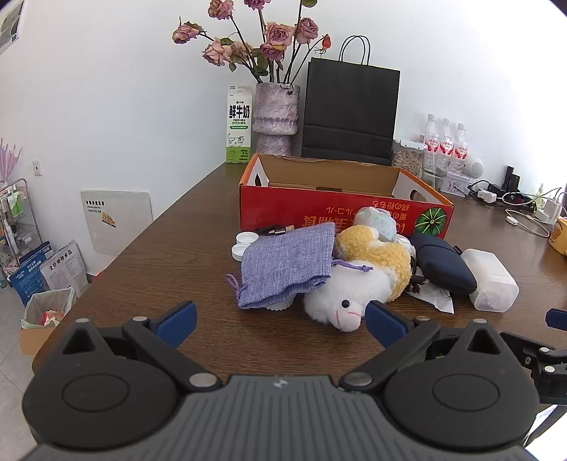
Prompt: I'd like to know which is nearer the camera: pixel [183, 382] or pixel [118, 81].
Options: pixel [118, 81] | pixel [183, 382]
Response: pixel [183, 382]

Prompt: Which is further into the scene, pixel [372, 188] or pixel [399, 100]?
Options: pixel [372, 188] | pixel [399, 100]
Response: pixel [399, 100]

Prompt: Work out how far pixel [72, 132] is from the camera's viewpoint.
Options: 0.833 m | 0.396 m
Response: 0.833 m

Prompt: What is the distance between the camera and pixel [243, 23]?
Options: 0.629 m | 0.430 m
Response: 0.629 m

